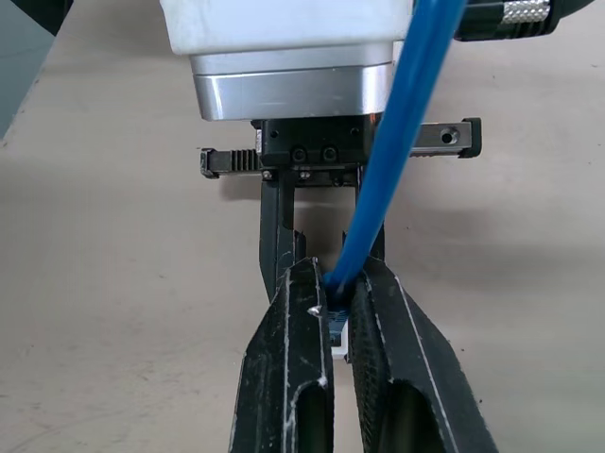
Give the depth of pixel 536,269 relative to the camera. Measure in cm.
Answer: Roughly 15.4cm.
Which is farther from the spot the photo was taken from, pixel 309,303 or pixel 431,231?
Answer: Pixel 431,231, I'd say.
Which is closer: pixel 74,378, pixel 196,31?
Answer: Pixel 196,31, it seems.
